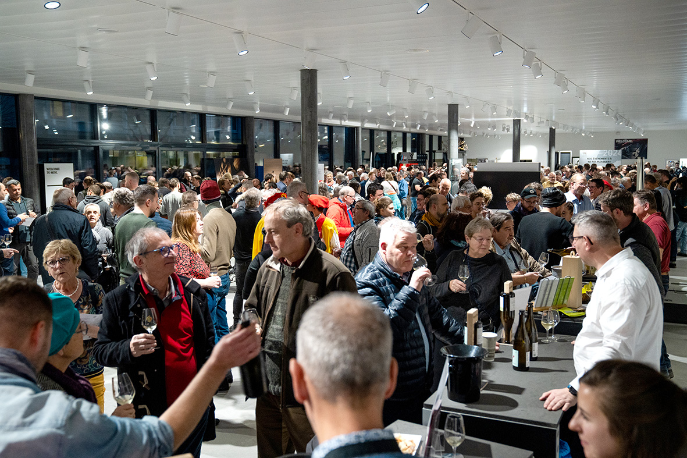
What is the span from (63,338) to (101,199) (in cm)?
604

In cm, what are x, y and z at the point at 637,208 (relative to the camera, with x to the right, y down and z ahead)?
(337, -23, 638)

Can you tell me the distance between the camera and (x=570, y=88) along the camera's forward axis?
13.2 m

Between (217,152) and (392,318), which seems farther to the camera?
(217,152)

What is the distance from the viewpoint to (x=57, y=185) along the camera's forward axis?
12.5 meters

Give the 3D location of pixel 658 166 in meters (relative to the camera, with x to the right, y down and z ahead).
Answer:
(19.33, -3.82, 34.16)

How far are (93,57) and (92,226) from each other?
3.73m

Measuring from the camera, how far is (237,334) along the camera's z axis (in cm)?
156

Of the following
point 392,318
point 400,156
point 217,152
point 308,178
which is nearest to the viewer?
point 392,318

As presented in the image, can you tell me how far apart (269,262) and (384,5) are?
12.9 feet

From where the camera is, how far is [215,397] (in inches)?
186

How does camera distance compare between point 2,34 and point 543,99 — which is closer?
point 2,34

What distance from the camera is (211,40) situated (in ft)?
24.8

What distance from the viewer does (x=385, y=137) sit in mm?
28875

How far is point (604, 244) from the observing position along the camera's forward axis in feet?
9.15

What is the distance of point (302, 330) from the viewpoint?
1.12m

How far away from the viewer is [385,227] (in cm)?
290

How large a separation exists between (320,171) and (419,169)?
26.6 ft

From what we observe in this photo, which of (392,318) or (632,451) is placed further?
(392,318)

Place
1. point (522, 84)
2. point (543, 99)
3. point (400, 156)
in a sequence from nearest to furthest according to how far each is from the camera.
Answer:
point (522, 84)
point (543, 99)
point (400, 156)

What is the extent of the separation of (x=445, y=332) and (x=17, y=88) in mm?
11889

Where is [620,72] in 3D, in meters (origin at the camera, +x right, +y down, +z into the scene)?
(5.36, -3.02, 10.77)

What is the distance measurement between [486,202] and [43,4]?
6207 millimetres
